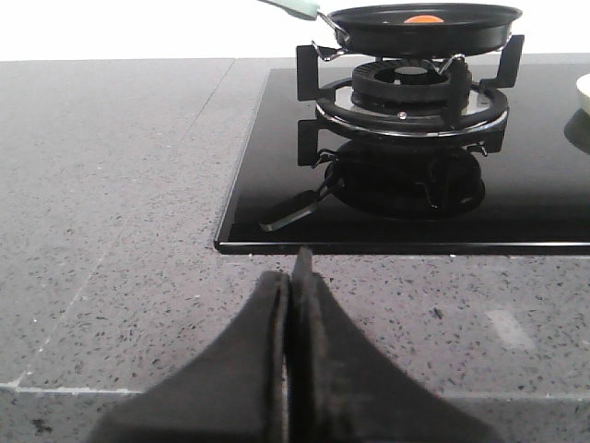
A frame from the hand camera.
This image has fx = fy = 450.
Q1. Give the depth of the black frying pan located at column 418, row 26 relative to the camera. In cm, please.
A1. about 32.6 centimetres

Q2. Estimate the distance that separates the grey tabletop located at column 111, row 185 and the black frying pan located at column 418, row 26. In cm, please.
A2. about 24.7 centimetres

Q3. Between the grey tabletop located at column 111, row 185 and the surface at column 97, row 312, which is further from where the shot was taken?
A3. the grey tabletop located at column 111, row 185

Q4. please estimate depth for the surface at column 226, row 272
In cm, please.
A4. about 22.9 centimetres

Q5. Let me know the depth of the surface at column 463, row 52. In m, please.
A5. about 0.339 metres

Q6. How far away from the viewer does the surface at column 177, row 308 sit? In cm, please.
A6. about 20.7 centimetres

